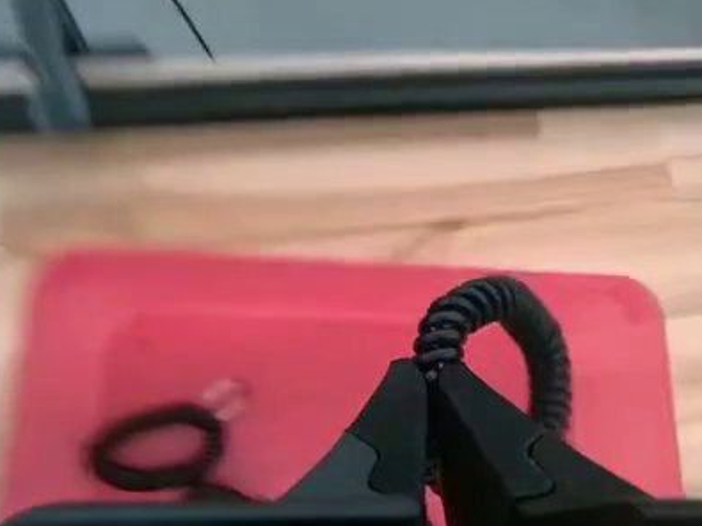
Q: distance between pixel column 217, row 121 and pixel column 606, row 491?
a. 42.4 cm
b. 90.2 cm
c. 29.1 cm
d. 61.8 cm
c

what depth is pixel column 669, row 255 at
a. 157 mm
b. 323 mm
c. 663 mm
b

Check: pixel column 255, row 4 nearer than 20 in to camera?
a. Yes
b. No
b

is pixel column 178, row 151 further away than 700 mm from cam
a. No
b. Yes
a

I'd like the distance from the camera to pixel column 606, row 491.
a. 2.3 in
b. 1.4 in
a

